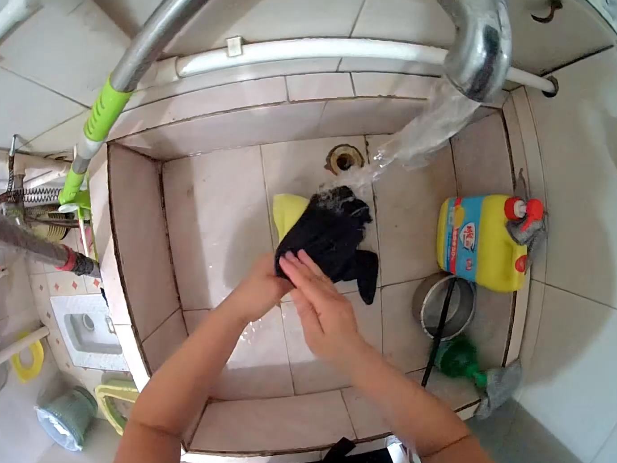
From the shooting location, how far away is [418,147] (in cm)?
50.8

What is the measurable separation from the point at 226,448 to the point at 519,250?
1.875ft

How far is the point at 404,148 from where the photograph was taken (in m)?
0.51

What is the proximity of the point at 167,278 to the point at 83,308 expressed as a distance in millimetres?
919

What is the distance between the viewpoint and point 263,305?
1.011 ft

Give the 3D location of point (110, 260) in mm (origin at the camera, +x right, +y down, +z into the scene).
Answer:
(-269, 39, 303)

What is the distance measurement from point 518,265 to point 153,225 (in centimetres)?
59.4

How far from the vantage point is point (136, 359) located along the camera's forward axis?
317 millimetres

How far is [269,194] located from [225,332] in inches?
10.90

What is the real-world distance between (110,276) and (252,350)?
0.54m

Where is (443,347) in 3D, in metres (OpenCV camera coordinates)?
(0.280, 0.234, 0.480)

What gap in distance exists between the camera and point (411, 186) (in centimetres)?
51.9

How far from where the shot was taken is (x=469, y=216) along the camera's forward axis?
0.41 metres

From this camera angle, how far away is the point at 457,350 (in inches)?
18.56

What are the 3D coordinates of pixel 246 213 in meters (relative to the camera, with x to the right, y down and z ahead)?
(-0.114, -0.032, 0.494)

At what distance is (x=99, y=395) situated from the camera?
2.819ft

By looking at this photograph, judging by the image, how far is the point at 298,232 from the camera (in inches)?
13.38
